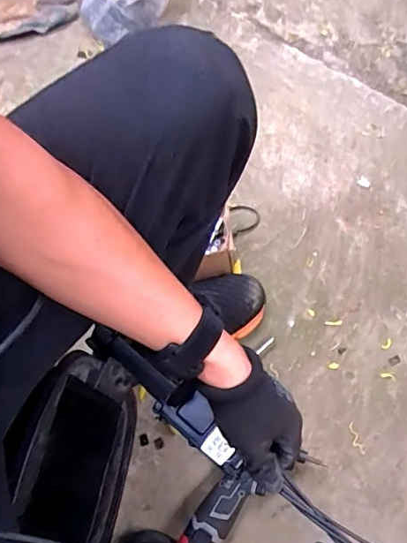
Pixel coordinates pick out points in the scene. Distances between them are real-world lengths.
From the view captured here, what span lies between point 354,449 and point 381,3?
0.834 meters

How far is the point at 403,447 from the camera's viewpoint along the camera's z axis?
2.170 feet

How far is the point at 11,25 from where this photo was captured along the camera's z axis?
1059mm

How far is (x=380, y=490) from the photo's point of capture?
64.2 centimetres

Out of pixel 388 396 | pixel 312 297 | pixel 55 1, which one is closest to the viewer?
pixel 388 396

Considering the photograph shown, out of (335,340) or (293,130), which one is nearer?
(335,340)

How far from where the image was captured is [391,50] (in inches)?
38.29

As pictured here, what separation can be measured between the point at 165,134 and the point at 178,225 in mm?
75

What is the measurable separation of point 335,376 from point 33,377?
17.39 inches

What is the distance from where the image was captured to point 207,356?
0.377 meters

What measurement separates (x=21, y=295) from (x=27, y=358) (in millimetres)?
59

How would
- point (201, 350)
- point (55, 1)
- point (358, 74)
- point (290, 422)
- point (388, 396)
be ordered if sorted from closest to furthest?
point (201, 350) < point (290, 422) < point (388, 396) < point (358, 74) < point (55, 1)

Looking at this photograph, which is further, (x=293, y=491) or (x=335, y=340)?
(x=335, y=340)

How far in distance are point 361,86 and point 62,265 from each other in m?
0.780

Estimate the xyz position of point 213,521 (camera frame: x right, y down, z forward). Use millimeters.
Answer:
(11, 325, 601)

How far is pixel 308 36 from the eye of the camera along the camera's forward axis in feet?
3.265

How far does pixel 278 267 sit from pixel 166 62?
484 mm

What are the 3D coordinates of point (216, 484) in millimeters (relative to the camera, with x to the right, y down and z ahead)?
(17, 287, 629)

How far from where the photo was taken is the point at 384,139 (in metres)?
0.885

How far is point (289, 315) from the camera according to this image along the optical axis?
767 millimetres

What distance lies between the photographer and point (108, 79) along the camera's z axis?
36.5 centimetres

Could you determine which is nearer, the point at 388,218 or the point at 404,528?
the point at 404,528

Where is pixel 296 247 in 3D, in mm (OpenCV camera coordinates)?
(152, -35, 814)
